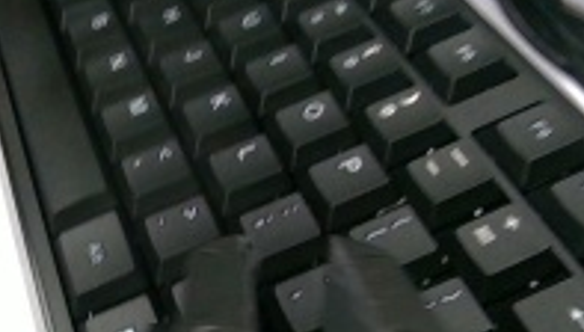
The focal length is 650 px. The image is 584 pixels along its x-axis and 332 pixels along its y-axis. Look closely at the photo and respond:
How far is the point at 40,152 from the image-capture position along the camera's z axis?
0.160 meters

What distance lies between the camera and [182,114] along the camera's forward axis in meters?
0.163

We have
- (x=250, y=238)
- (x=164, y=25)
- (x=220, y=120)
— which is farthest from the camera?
(x=164, y=25)

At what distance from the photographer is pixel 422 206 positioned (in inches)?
5.54

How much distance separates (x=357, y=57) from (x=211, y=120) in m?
0.039

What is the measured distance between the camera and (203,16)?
188 mm

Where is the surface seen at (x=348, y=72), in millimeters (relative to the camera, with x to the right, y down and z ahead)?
(13, -22, 164)

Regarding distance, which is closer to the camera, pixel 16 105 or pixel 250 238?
pixel 250 238

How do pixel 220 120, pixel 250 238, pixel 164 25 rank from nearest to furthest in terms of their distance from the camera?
pixel 250 238
pixel 220 120
pixel 164 25

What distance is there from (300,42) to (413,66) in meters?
0.030

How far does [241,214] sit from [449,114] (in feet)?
0.178

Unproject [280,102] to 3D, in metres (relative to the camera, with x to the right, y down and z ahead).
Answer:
(-0.003, -0.015, 0.164)

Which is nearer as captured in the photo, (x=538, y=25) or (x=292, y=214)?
(x=292, y=214)

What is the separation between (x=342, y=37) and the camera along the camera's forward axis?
173mm

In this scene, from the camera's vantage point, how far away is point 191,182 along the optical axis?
0.149 m

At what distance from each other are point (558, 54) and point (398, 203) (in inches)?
2.95

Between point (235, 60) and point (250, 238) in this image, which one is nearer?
point (250, 238)

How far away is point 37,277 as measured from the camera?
0.140m

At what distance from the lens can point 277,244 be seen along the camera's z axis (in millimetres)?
135

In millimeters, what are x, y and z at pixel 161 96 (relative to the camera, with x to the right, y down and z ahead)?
(-35, -18, 172)

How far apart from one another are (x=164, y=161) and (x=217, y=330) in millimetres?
82

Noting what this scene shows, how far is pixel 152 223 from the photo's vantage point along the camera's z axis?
0.141 metres
